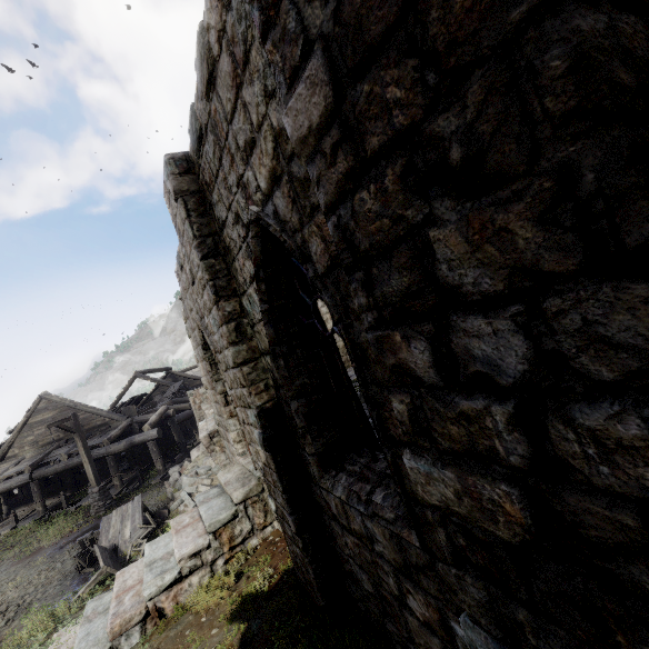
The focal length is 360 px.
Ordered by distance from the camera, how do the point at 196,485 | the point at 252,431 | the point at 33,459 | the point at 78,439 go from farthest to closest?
the point at 33,459, the point at 78,439, the point at 196,485, the point at 252,431

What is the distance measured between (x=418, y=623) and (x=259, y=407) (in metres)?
3.14

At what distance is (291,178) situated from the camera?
9.50 feet

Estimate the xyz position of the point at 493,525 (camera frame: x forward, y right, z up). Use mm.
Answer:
(1477, 716, -847)

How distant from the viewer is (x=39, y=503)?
1914 cm

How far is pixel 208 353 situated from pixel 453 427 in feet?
32.1

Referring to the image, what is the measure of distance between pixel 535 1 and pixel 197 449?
20.0m

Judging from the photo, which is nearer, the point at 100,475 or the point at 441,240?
the point at 441,240

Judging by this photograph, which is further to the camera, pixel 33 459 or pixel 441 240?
pixel 33 459

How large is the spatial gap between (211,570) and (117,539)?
590 cm

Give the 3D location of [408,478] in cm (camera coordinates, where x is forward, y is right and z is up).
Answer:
(273, 65, -119)

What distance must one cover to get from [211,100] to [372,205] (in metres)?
3.38

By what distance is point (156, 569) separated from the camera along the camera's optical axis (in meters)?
8.06

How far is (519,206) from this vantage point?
102 cm

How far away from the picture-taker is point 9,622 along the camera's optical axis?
9.74m

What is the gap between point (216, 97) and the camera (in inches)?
150

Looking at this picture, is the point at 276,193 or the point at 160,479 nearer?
the point at 276,193

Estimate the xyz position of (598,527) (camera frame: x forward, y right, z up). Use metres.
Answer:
(1.10, 0.87, -0.65)

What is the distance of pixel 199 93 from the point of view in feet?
13.9

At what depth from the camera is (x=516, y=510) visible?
135cm

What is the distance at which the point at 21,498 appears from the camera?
21496 mm

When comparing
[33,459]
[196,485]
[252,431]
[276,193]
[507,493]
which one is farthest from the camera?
[33,459]

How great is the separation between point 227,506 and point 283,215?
7825mm
